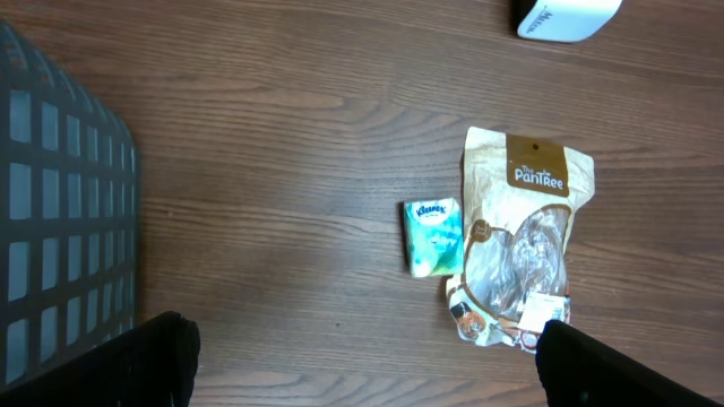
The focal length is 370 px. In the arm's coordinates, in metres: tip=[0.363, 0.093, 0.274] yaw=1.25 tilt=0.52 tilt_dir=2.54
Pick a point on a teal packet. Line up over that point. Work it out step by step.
Teal packet: pixel (433, 216)
Spot straight below the gripper: (320, 249)
Offset right in the picture ≈ 0.109 m
Offset up in the picture ≈ 0.034 m
Picture right, in the arm's axes = (cos(yaw), sin(yaw)) = (cos(1.25), sin(1.25)) = (0.315, 0.949)
Picture up, in the arm's axes = (-sin(yaw), cos(yaw)) = (-0.949, 0.315)
Move = offset right × picture right + offset up × picture up = 0.109 × (0.315, 0.949) + 0.034 × (-0.949, 0.315) = (0.002, 0.114) m
New position = tip + move = (0.363, 0.093) + (0.002, 0.114) = (0.365, 0.207) m
Distance to move = √(0.002² + 0.114²) = 0.114 m
Lined up before moving (within 0.02 m)? 0.114 ≥ 0.02, so no
